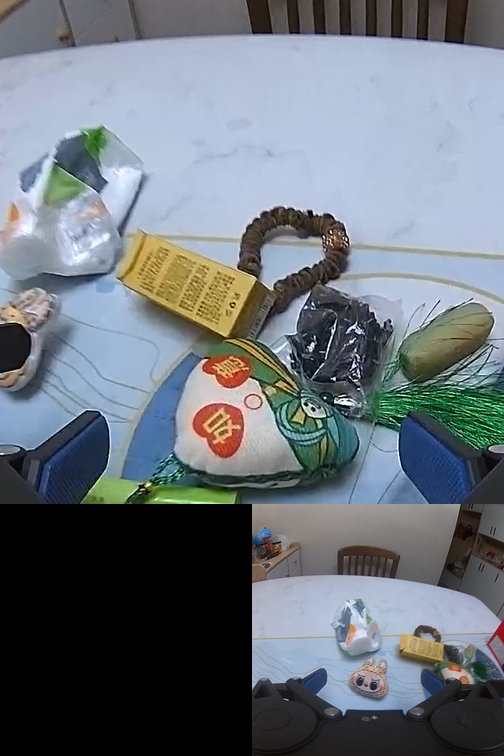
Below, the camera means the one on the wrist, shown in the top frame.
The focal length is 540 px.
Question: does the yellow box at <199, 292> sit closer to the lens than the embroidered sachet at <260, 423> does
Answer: No

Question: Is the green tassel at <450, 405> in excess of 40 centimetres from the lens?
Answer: No

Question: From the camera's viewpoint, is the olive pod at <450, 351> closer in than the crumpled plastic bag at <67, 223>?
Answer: Yes

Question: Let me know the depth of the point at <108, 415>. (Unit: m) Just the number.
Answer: 0.254

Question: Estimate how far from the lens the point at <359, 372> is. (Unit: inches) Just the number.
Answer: 8.9

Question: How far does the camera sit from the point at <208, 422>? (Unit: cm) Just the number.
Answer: 20.3

